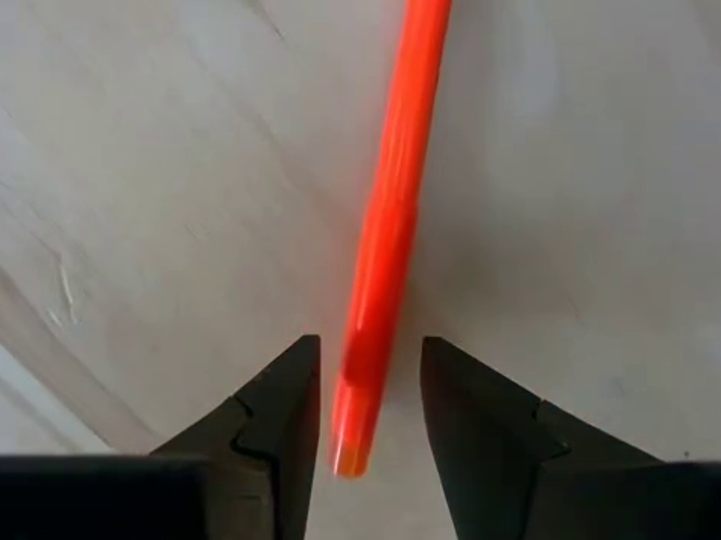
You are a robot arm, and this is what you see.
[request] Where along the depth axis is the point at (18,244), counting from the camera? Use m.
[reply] Approximately 0.12 meters
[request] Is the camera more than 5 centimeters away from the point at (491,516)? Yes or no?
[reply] Yes
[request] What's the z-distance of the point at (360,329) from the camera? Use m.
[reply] Approximately 0.11 meters
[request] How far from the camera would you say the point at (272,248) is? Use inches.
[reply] Approximately 5 inches
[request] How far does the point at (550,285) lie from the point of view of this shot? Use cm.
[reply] Approximately 12 centimeters
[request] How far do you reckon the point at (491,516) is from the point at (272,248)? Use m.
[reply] Approximately 0.08 meters
